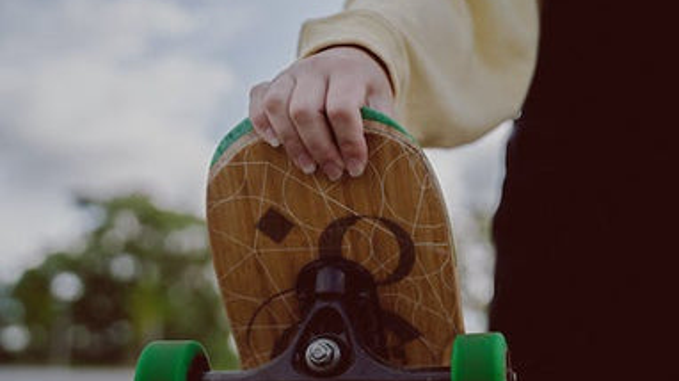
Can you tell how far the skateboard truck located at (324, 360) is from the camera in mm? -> approximately 758mm
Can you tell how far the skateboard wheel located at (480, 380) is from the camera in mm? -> approximately 721mm
